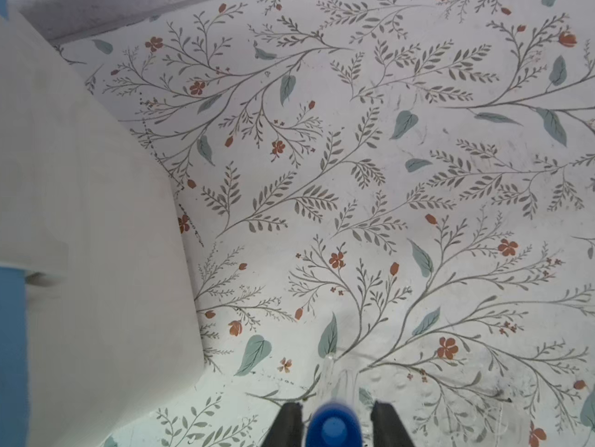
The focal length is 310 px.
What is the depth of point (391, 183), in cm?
27.0
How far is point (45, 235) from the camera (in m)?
0.104
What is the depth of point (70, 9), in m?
0.345
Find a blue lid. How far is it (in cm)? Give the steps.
Location: (332, 446)
Opposite edges: (305, 441), (361, 441)
Size in pixels = 361 - 305 = 56 px
Physical size ≈ 1.4 cm
Depth = focal length * physical size / size in pixels = 310 * 1.4 / 56 = 7.8 cm
